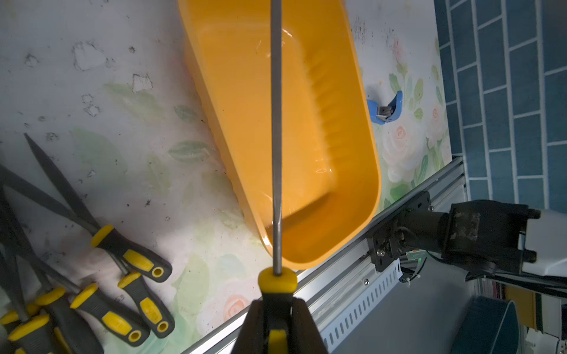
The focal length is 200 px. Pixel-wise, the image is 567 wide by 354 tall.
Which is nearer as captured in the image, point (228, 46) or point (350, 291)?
point (228, 46)

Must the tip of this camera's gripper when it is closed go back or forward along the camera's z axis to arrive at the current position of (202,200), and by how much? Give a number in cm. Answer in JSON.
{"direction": "forward", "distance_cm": 9.7}

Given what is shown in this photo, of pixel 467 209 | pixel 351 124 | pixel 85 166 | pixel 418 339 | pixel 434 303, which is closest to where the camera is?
pixel 85 166

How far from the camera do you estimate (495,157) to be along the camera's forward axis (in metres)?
0.46

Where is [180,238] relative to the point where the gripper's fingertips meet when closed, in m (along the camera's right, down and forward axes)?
(-0.091, -0.005, 0.089)

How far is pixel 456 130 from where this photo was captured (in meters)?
0.50

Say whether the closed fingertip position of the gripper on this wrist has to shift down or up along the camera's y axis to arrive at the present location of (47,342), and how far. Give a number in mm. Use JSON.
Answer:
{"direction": "down", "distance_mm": 45}

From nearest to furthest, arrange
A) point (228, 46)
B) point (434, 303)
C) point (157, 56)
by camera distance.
point (157, 56) → point (228, 46) → point (434, 303)

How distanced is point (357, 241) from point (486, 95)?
1.464 feet

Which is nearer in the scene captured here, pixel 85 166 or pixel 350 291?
pixel 85 166

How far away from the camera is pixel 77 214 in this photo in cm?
14.7

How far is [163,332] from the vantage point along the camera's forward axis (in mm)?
166

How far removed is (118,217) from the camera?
16.1 centimetres

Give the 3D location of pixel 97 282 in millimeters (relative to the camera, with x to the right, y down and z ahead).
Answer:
(-142, 70, 155)

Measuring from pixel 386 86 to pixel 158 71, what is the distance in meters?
0.35

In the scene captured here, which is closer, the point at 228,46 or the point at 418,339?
the point at 228,46

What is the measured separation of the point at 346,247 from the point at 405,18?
1.358ft

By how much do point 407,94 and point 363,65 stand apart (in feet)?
0.43

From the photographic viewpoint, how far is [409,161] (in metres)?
0.39

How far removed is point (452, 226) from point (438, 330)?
1.094ft

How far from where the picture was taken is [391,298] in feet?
1.18

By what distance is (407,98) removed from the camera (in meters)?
0.38

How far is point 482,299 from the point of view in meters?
0.53

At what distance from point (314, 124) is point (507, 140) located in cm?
49.5

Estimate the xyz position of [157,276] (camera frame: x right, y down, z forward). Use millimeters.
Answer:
(-99, 69, 163)

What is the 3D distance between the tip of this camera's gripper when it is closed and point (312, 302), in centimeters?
20.2

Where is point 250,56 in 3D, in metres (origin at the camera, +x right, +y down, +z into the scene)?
(-0.029, -0.129, 0.210)
